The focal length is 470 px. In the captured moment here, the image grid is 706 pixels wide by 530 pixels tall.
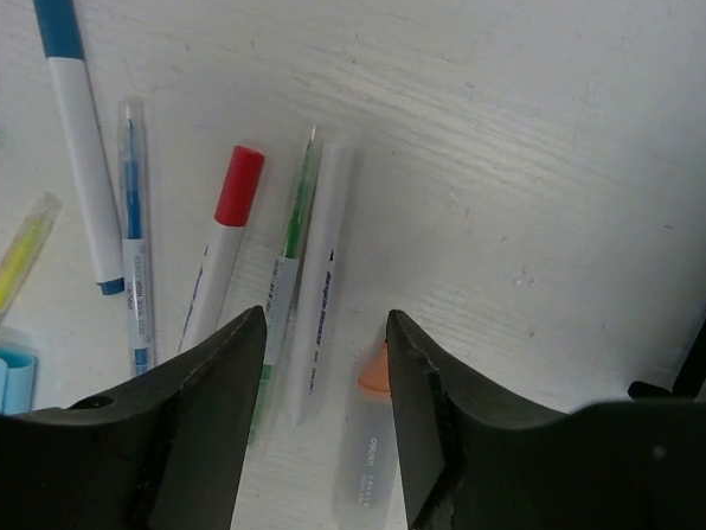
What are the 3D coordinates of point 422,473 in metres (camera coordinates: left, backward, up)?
(-0.013, -0.088, -0.040)

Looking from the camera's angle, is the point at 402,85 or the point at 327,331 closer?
the point at 402,85

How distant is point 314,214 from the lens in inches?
7.45

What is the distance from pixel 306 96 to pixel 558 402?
0.563ft

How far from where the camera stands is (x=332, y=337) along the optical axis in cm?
20.4

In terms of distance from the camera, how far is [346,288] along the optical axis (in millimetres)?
198

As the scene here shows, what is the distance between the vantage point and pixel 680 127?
179 mm

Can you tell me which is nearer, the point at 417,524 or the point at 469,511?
the point at 469,511

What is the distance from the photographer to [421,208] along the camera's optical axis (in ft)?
0.619

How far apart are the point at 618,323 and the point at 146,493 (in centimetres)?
19.8

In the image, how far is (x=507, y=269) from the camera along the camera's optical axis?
195mm

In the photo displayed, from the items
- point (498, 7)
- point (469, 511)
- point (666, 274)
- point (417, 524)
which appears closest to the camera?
point (469, 511)

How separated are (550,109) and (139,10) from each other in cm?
16.0

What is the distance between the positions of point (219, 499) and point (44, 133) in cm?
16.5

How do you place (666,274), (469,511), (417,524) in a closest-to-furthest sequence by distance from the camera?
(469,511) < (417,524) < (666,274)

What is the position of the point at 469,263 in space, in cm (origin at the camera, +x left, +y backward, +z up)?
(-4.9, -19.4, 0.0)

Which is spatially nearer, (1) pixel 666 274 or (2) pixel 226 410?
(2) pixel 226 410

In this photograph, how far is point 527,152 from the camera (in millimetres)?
182

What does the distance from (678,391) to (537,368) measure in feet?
0.201

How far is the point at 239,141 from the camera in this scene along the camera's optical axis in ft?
0.602

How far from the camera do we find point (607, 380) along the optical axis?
0.207 metres

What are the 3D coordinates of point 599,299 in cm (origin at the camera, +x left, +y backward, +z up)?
(-10.5, -19.7, -1.5)

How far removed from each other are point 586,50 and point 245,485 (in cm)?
23.9
